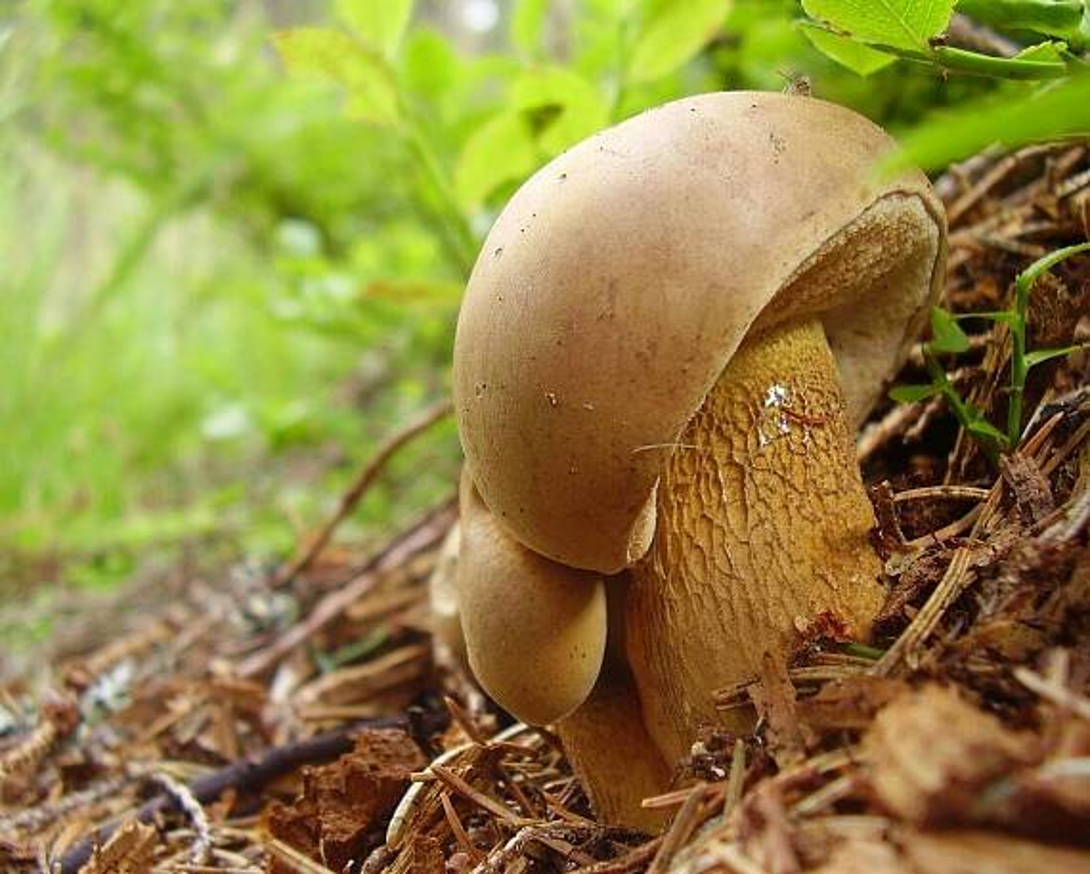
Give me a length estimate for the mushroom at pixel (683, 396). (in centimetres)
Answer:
9.0 centimetres.
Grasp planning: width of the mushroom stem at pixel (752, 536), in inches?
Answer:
1.2 inches.
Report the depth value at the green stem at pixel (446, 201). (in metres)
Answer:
0.281 metres.
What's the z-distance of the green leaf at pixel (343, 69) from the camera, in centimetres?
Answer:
25.3 centimetres.
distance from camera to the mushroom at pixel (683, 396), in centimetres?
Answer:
17.4 centimetres.
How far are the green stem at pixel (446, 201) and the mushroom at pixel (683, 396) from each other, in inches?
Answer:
4.7 inches.
